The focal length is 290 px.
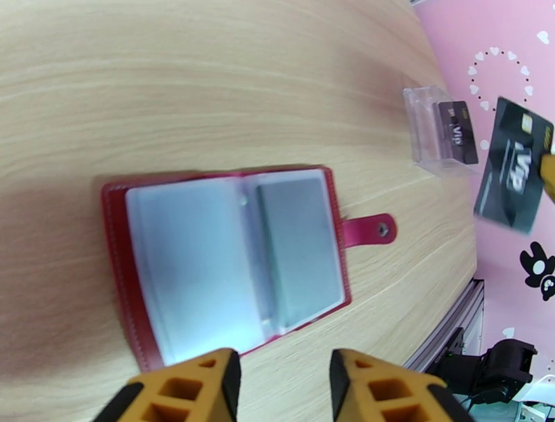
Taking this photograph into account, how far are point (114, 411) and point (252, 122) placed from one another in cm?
16.9

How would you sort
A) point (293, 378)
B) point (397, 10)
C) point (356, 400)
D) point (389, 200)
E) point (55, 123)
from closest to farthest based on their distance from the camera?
point (356, 400)
point (55, 123)
point (293, 378)
point (389, 200)
point (397, 10)

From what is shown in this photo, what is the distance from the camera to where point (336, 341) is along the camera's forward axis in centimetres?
20.7

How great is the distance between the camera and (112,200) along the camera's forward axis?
0.116 meters

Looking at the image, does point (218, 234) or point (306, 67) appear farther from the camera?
point (306, 67)

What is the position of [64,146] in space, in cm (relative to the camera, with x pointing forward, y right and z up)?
(10.7, -10.4, 3.4)

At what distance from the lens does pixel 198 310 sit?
13.7 cm

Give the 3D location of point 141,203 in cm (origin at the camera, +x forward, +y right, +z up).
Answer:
(12.4, -6.4, 0.6)

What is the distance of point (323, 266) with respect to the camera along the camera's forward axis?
7.51 inches

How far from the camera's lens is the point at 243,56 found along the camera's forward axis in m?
0.177

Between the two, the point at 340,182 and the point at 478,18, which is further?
the point at 478,18

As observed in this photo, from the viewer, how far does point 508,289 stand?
0.492 metres

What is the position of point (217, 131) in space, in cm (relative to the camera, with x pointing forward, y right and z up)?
(16.2, -3.6, 5.0)

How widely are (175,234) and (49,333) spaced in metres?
0.085

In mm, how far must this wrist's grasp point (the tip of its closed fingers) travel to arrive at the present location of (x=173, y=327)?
66

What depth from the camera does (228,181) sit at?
6.08 inches

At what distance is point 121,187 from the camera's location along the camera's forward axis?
0.395ft

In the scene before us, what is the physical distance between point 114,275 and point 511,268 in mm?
711

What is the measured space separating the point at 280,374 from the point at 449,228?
33.5cm

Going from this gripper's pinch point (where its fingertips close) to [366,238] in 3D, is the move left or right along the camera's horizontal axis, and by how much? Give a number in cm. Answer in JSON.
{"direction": "right", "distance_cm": 6.0}

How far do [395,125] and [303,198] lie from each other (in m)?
0.182

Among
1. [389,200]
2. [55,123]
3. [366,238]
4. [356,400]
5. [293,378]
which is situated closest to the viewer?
[356,400]

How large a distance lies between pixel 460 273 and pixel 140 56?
0.509m

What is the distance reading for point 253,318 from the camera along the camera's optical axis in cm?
15.6

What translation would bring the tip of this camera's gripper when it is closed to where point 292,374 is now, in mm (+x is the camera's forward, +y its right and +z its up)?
(88, 6, -59)

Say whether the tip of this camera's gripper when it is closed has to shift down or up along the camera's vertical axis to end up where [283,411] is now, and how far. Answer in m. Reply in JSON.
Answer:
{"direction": "down", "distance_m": 0.088}
